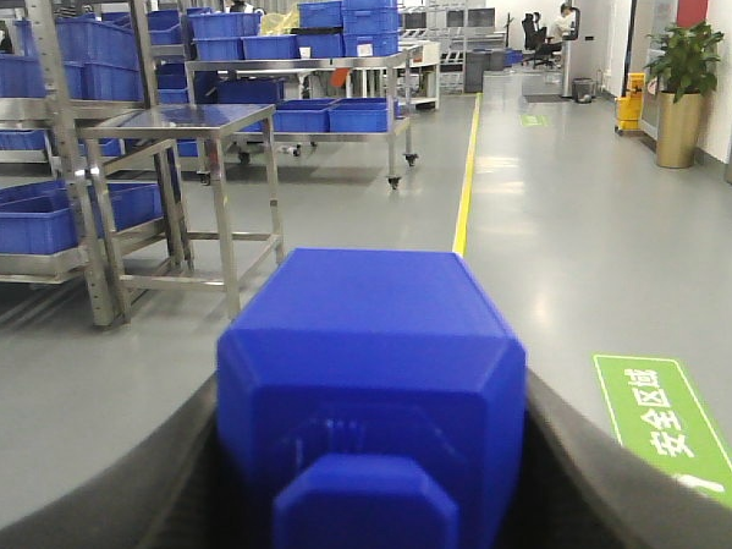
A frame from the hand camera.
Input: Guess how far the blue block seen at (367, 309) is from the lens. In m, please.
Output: 0.10
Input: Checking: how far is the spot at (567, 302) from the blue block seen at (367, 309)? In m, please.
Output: 2.50
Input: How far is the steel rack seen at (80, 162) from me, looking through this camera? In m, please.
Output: 2.13
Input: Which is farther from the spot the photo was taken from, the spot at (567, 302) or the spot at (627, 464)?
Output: spot at (567, 302)
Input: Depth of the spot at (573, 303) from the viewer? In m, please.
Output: 2.45
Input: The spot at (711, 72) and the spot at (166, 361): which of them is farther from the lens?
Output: spot at (711, 72)
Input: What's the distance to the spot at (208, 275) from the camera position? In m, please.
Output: 2.79
